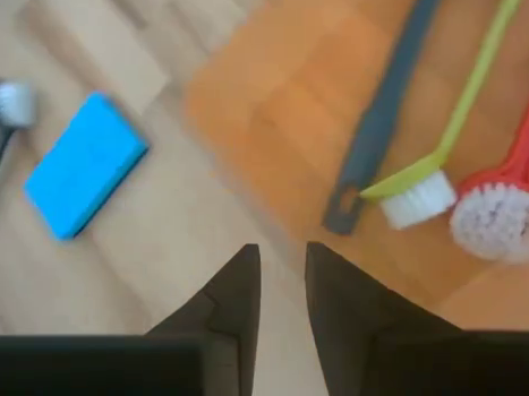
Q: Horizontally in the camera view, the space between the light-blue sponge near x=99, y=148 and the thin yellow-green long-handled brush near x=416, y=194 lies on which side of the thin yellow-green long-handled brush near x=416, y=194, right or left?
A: left
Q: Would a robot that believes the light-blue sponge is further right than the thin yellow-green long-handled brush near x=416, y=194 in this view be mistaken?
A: yes
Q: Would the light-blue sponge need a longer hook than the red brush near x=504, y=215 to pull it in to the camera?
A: yes
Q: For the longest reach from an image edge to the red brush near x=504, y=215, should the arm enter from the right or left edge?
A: left
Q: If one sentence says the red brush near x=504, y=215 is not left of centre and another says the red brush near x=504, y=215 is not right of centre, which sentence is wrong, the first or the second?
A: the second
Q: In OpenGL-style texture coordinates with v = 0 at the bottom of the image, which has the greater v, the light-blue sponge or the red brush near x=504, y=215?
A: the light-blue sponge
